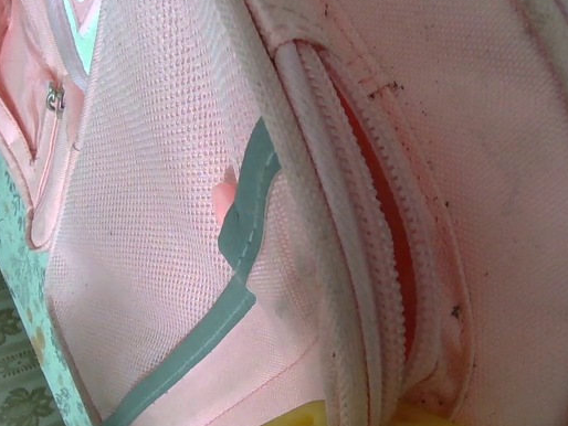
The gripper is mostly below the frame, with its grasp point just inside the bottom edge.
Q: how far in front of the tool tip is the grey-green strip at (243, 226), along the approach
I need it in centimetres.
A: 1.5 cm
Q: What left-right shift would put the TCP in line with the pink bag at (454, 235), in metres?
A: right by 0.019 m
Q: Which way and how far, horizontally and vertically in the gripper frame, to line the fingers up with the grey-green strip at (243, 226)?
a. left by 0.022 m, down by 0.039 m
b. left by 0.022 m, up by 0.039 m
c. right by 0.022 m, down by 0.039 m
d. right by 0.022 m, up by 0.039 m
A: b
